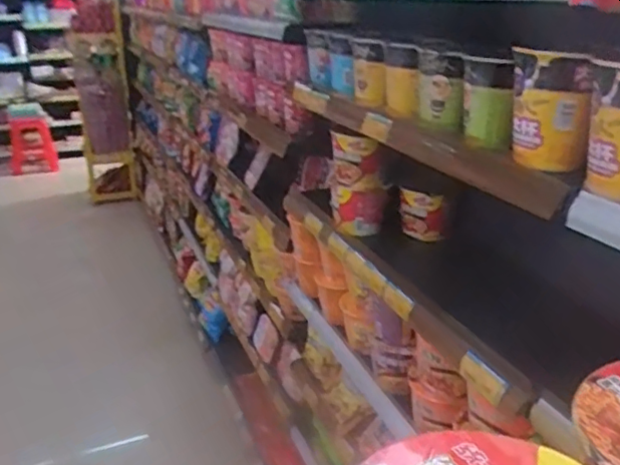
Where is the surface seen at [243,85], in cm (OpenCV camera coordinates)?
(-21.6, -47.5, 194.9)

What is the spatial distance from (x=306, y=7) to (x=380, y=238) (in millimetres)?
565

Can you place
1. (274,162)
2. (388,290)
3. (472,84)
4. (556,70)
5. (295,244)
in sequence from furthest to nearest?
(274,162) → (295,244) → (388,290) → (472,84) → (556,70)

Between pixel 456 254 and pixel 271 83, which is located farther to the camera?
pixel 271 83

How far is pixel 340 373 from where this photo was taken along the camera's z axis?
153.6 centimetres

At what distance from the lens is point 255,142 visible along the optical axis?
6.658 ft

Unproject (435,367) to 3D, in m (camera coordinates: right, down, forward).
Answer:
(0.201, 0.215, 0.963)

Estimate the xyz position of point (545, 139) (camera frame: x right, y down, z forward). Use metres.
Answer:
(0.274, -0.108, 0.702)

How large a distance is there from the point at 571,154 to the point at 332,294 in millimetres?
727

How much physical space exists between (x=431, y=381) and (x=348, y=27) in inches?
33.46

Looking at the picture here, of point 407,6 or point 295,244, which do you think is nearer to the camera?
point 407,6

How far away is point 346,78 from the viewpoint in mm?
1145

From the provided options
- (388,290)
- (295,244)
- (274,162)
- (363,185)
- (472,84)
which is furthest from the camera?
(274,162)

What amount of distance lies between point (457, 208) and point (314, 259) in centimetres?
38.1

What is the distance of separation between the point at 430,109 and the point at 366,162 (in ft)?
0.993

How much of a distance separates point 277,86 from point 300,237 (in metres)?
0.440

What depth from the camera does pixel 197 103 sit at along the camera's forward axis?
2545 millimetres

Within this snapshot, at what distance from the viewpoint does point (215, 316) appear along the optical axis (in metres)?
2.437

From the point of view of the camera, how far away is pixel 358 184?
1.198m

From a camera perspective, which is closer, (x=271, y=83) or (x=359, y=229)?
(x=359, y=229)

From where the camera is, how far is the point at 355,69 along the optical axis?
1063 mm

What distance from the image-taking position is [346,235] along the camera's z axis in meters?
1.242

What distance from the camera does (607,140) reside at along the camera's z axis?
599 millimetres
